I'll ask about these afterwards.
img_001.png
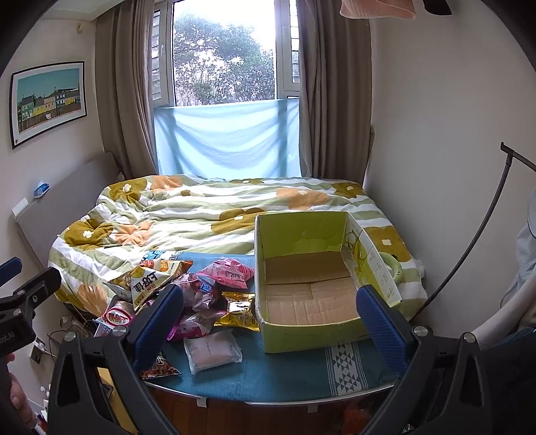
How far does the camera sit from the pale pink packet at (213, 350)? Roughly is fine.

Approx. 32 centimeters

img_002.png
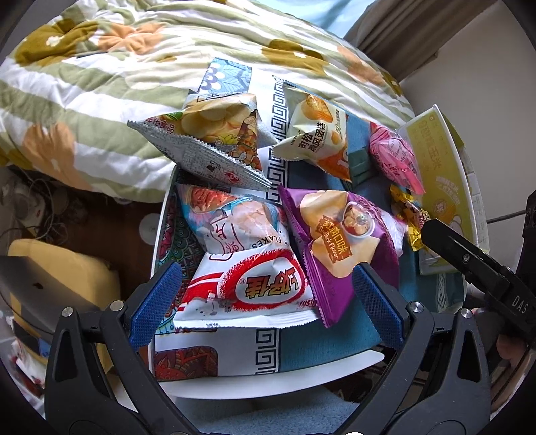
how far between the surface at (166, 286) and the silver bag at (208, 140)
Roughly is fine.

Approx. 10 centimeters

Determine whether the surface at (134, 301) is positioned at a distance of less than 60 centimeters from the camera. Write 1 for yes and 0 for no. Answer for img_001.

1

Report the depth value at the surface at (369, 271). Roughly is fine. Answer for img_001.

Approx. 40 centimeters

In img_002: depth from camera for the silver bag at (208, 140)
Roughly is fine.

Approx. 14 centimeters

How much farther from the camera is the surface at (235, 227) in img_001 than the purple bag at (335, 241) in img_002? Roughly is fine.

80 centimeters

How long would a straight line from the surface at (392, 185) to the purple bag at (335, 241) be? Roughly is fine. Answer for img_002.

Approx. 19 centimeters

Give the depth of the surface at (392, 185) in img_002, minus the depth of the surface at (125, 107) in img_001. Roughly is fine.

-78 centimeters

